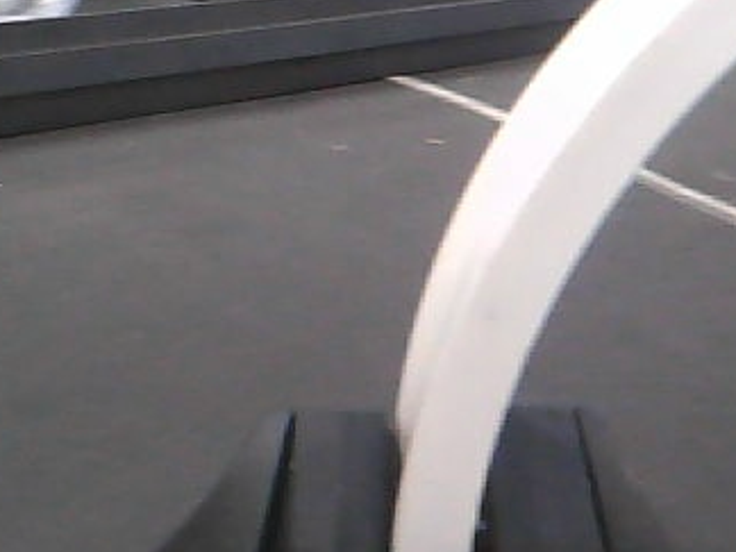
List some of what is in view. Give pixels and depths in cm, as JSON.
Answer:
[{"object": "L-side strap", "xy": [621, 101], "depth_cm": 9.0}]

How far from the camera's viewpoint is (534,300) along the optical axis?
96 millimetres

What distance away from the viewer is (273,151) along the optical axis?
1.045 metres

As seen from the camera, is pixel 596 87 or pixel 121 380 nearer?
pixel 596 87

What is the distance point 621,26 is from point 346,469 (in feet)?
0.154

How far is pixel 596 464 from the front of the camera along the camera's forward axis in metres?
0.105

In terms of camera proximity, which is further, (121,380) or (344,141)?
(344,141)

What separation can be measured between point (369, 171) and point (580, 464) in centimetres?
89.9

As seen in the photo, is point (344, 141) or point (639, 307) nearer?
point (639, 307)

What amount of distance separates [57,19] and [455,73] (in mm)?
477

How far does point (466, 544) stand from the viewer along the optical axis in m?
0.096

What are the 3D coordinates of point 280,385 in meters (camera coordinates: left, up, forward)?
(0.051, -0.064, 0.673)

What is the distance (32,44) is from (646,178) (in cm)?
56.6

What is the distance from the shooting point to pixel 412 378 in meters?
0.103

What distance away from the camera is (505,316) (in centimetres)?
9.6

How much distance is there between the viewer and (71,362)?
696mm

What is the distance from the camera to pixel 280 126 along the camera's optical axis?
3.644 feet

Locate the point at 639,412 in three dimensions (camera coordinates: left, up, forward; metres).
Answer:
(-0.157, -0.078, 0.654)
